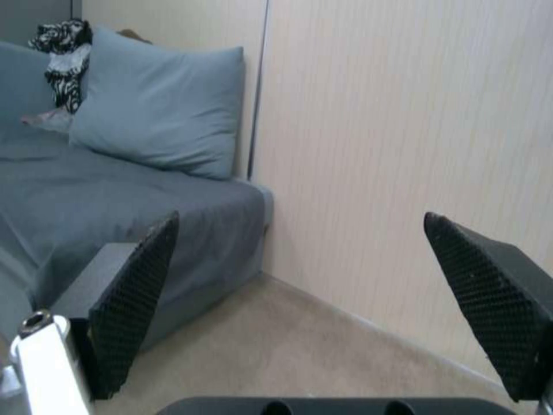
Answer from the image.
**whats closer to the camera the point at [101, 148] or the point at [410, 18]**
Should be the point at [410, 18].

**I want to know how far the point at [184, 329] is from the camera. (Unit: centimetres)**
About 85.3 cm.

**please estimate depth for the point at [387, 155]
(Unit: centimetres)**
The point at [387, 155] sits about 96.0 cm away.

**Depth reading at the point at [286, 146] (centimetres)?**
That's 114.4 cm.

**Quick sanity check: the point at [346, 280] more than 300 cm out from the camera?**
no

